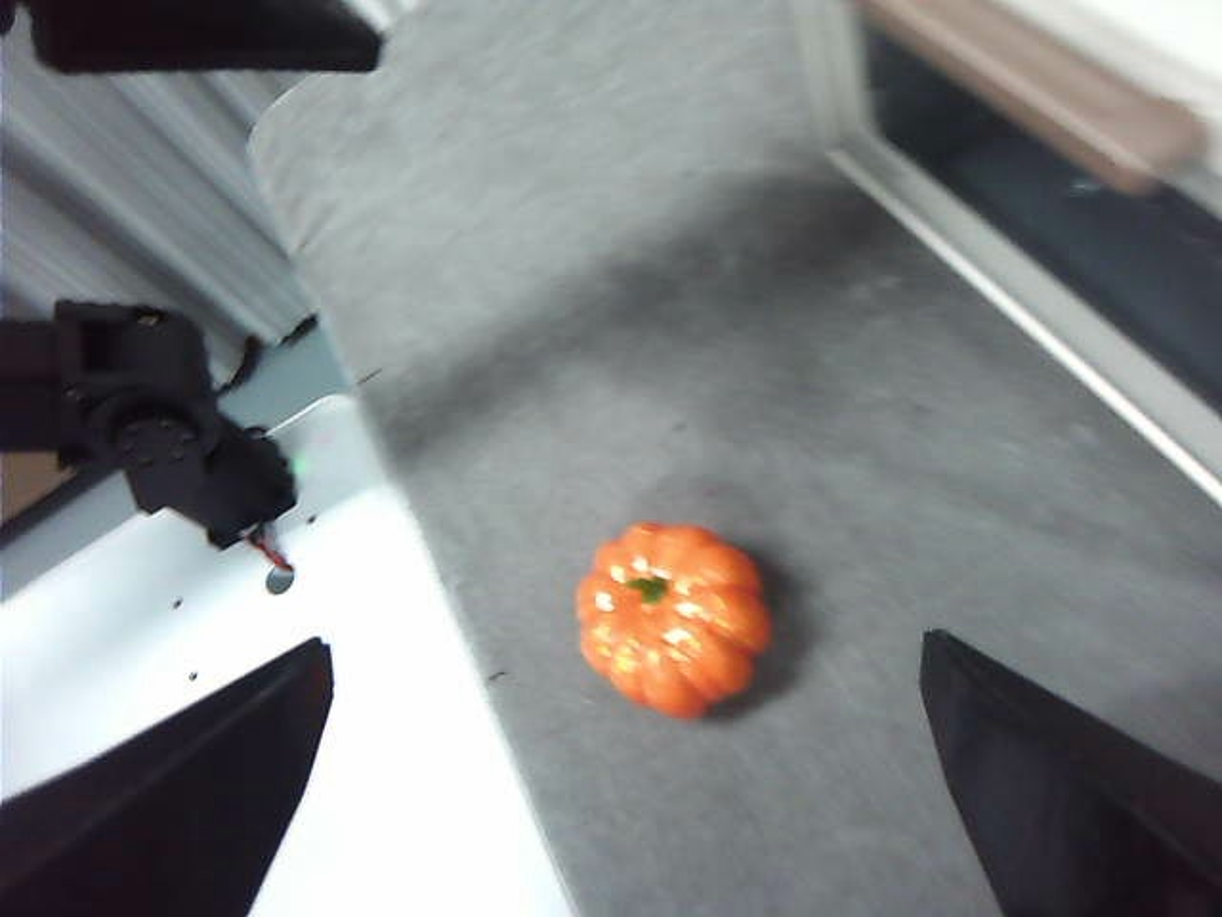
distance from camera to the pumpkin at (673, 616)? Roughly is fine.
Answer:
approximately 36 centimeters
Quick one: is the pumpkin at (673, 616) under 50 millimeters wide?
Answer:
no
